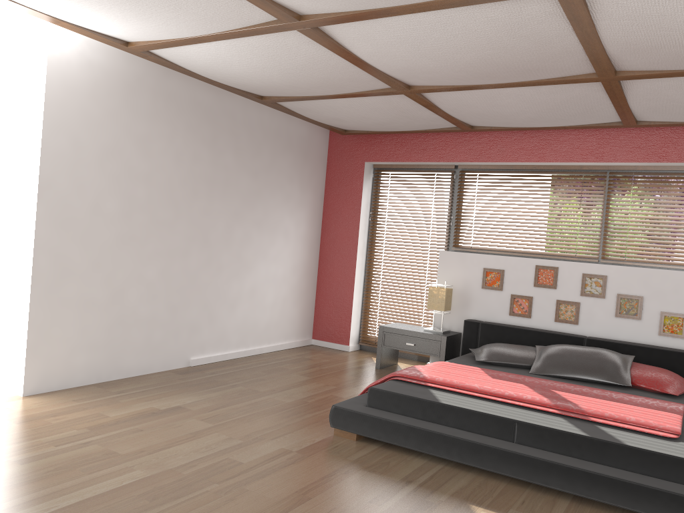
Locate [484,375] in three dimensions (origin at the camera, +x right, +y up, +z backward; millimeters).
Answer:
(1017, -850, -4223)

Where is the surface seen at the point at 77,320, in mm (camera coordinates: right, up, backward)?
(-1885, -454, -4216)

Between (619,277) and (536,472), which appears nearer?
(536,472)

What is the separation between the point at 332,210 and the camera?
672cm

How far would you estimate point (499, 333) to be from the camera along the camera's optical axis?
5413mm

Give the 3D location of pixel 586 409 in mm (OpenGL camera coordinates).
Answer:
(1414, -881, -3421)

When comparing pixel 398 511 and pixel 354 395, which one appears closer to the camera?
pixel 398 511

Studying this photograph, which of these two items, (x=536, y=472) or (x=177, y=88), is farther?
(x=177, y=88)

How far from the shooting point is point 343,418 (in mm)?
3619

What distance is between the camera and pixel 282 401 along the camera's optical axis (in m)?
4.33

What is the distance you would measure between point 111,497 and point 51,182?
2275 millimetres

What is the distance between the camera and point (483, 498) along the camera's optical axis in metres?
2.91

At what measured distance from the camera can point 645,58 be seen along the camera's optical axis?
3.29 metres

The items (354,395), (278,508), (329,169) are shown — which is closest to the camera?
(278,508)

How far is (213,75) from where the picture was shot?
4412mm

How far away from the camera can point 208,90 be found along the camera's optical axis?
511cm

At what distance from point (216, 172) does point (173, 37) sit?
67.8 inches

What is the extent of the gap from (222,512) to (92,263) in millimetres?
2412

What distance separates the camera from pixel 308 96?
485cm

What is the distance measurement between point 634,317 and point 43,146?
473cm

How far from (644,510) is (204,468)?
83.6 inches

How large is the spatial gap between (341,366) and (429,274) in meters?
1.39

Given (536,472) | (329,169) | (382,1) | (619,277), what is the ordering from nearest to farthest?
1. (382,1)
2. (536,472)
3. (619,277)
4. (329,169)
